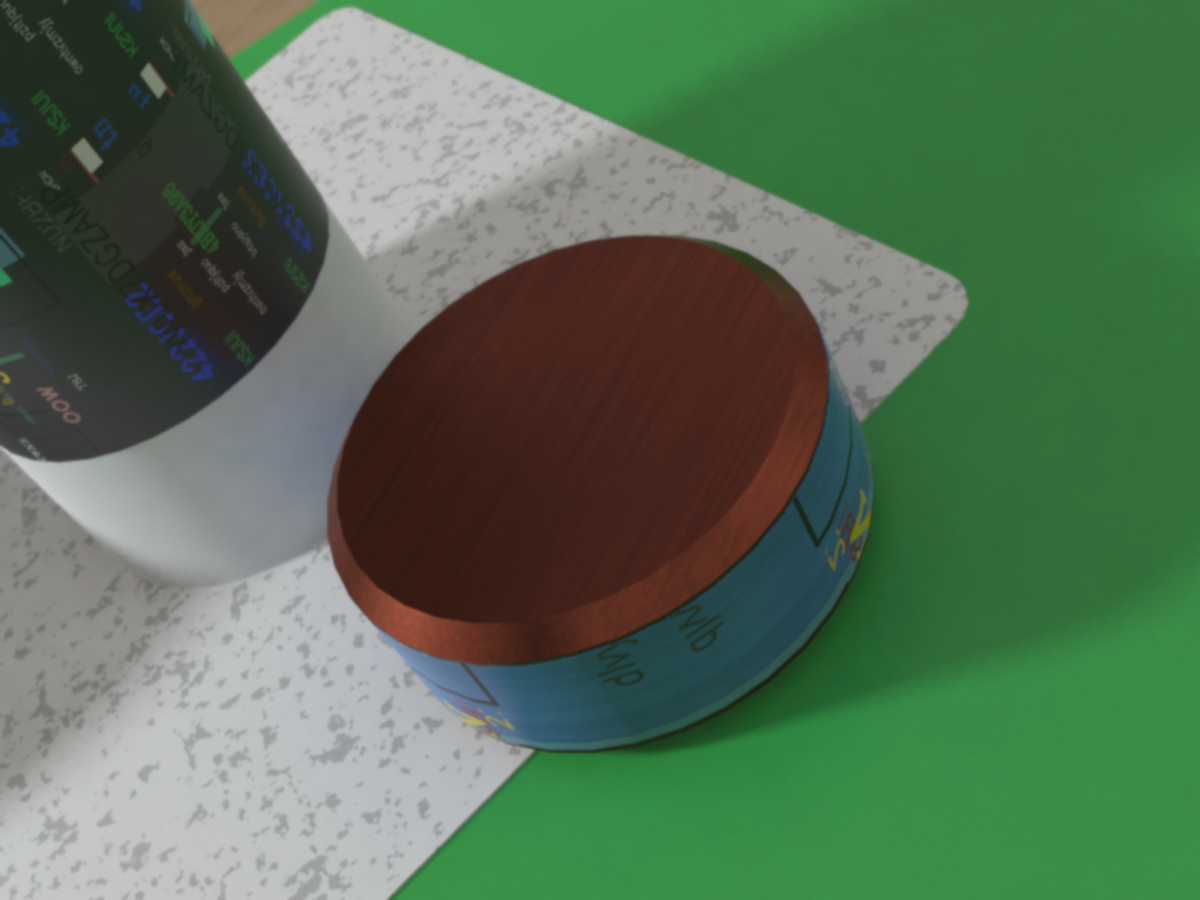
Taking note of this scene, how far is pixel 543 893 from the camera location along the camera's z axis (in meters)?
0.247

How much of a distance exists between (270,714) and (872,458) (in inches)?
4.45

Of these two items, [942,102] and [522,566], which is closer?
[522,566]

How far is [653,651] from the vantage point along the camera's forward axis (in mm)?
235

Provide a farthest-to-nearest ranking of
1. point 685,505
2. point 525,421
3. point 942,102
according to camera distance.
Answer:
point 942,102 > point 525,421 > point 685,505

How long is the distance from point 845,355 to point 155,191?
0.120m

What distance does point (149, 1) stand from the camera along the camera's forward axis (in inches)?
10.22

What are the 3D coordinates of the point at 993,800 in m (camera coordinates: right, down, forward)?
(0.054, 0.048, 0.229)

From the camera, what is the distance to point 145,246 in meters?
0.264

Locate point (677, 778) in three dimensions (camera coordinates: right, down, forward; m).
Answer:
(0.012, 0.050, 0.250)

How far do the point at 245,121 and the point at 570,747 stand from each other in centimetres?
11.9

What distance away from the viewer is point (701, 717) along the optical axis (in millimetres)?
248

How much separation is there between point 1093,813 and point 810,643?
5.2 centimetres

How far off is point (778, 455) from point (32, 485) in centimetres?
19.2

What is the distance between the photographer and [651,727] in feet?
0.812

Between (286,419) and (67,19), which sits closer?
(67,19)

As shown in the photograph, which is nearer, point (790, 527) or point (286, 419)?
point (790, 527)

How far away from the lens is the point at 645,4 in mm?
385

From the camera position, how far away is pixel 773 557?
23.6 cm

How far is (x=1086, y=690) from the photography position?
0.767 feet

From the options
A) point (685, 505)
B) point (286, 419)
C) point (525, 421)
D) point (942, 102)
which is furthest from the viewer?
point (942, 102)

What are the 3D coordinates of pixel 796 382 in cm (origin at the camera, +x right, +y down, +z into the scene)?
(2.9, -1.0, 24.3)

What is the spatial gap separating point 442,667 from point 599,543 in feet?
0.100
